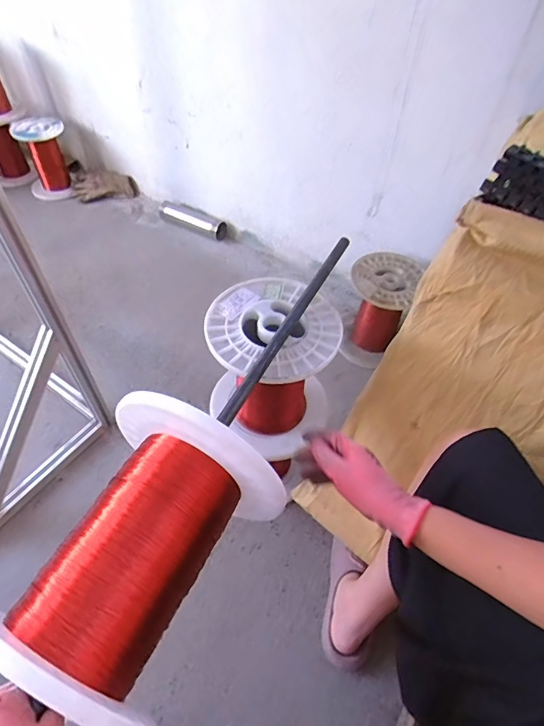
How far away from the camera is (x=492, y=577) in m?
0.41

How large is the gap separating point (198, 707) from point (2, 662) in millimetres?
547

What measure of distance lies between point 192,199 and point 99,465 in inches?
36.42

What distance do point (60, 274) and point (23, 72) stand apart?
78.8 centimetres

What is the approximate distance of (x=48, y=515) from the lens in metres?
0.90

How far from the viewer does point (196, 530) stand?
1.360 ft

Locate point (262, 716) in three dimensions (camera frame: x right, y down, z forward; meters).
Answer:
(-0.015, 0.572, 0.703)

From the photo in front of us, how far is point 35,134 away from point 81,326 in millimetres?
757

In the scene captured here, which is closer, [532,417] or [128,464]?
[128,464]

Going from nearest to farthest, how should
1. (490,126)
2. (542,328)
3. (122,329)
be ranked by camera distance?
(542,328), (490,126), (122,329)

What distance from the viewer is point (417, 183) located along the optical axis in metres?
1.04

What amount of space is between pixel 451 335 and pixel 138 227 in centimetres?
116.0

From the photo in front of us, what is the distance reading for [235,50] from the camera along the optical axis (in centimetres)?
104.9

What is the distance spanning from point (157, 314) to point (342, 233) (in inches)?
23.10

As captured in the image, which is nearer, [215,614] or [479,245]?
[479,245]

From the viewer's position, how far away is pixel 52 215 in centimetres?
149.3

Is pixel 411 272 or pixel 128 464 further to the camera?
pixel 411 272

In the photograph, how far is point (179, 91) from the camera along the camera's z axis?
1216 millimetres

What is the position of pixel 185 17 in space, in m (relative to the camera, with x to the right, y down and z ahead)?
(-0.214, -0.851, 1.066)

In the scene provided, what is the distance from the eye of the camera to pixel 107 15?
1.19 m

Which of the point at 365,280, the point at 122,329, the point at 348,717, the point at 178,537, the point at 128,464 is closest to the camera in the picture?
the point at 178,537

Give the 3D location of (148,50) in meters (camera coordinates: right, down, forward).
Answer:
(-0.339, -0.858, 1.191)

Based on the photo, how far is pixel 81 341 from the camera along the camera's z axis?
116.9 centimetres
